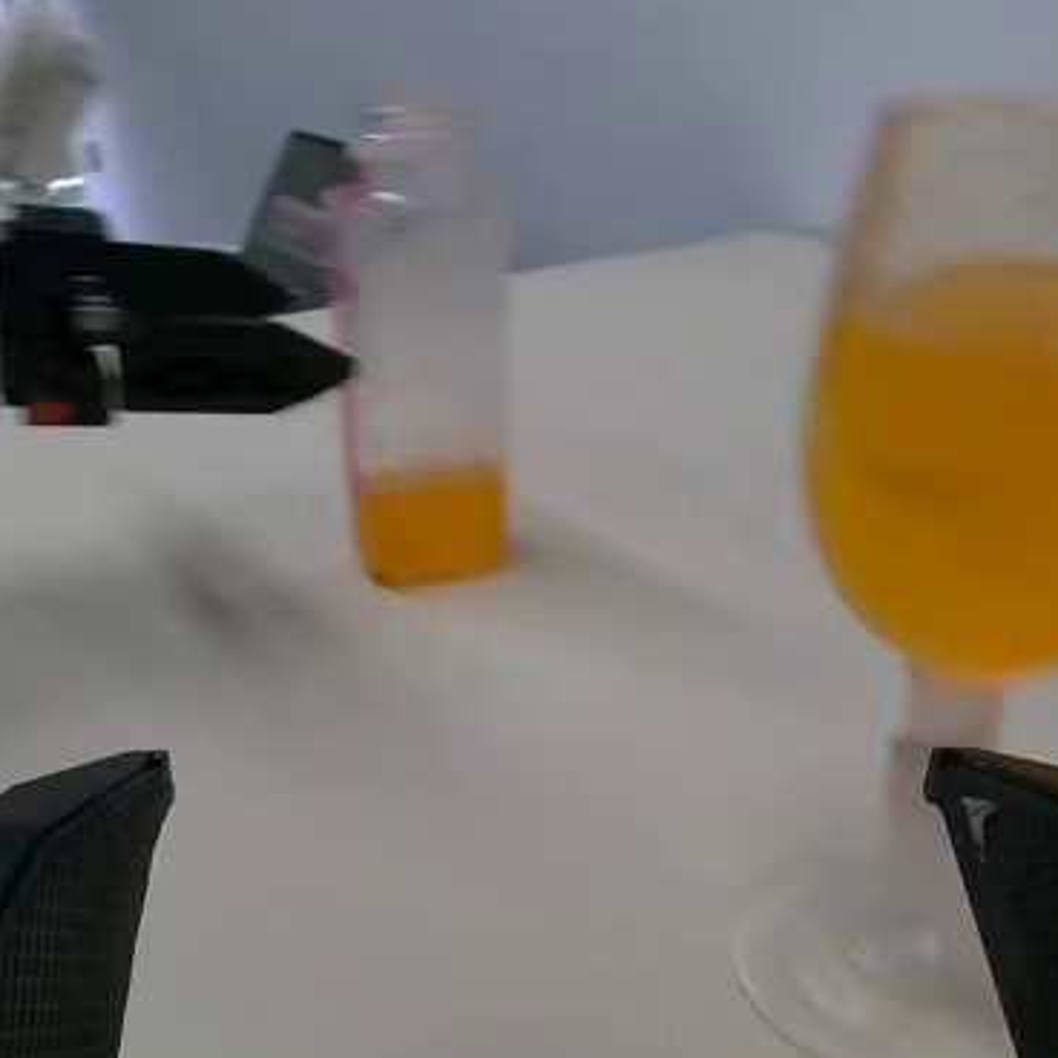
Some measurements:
Should the photographer's focus distance for the bottle at [424, 254] be set nearer or farther compared with that for the drink at [958, 547]?
Answer:
farther
Moving at the same steady speed straight from the camera, which could the gripper reach last, the drink at [958, 547] or the bottle at [424, 254]?
Answer:
the bottle
Suppose someone mistakenly exchanged the positions of the drink at [958, 547] and the bottle at [424, 254]. Would the bottle at [424, 254] end up on the right or left of the drink at [958, 547] from this camera's view?
Answer:
right
To approach the drink at [958, 547], should a gripper at the image's centre head left or right in the picture?
Answer:
right
